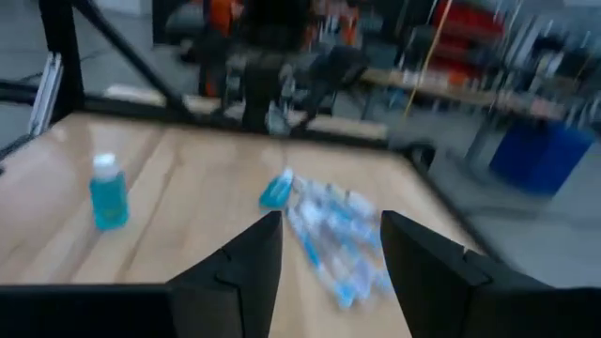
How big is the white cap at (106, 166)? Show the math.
Actual size ~ 2.7 cm
Edges: (106, 153), (106, 177)
Apparent size = 177 - 153 = 24 px
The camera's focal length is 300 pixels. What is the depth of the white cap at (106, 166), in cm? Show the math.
Depth = focal length * actual size / apparent size = 300 * 2.7 / 24 = 33.8 cm
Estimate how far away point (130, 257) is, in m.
0.336
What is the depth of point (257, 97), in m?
0.644
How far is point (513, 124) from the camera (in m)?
2.960
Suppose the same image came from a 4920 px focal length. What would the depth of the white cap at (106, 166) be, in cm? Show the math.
Depth = focal length * actual size / apparent size = 4920 * 2.7 / 24 = 553.5 cm
